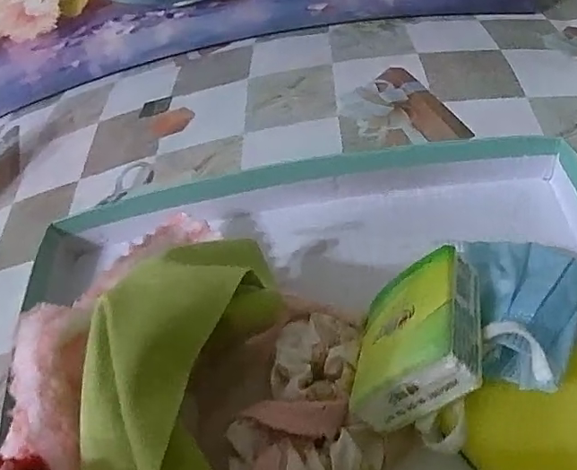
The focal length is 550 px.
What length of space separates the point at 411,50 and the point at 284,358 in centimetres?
28.5

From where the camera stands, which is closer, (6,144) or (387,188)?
(387,188)

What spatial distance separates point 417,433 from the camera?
0.20 m

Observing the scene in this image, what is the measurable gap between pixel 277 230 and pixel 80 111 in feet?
0.85

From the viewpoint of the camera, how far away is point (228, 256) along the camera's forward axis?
0.23 metres

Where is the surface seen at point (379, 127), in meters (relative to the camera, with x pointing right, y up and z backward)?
(0.054, 0.069, -0.342)

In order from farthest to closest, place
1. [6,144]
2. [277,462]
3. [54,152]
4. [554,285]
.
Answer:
1. [6,144]
2. [54,152]
3. [554,285]
4. [277,462]

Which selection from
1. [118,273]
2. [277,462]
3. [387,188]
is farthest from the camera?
[387,188]

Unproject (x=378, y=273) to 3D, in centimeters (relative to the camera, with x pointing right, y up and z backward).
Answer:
(4.4, -1.8, -26.5)

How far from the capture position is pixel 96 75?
19.11 inches

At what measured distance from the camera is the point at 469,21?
43.0cm

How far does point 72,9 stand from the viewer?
44.7 centimetres

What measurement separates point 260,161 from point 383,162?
86 mm

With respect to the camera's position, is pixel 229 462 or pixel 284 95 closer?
pixel 229 462

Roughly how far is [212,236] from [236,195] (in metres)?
0.04

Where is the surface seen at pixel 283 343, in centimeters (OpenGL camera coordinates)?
(-0.2, -4.3, -21.5)

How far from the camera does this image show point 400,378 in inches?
6.85

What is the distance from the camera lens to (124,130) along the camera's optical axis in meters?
0.41

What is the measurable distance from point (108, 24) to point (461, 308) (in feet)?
1.37

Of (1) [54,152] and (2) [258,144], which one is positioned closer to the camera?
(2) [258,144]

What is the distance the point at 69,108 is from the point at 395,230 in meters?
0.33

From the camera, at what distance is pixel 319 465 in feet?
0.60

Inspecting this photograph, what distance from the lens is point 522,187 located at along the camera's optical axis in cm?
28.5
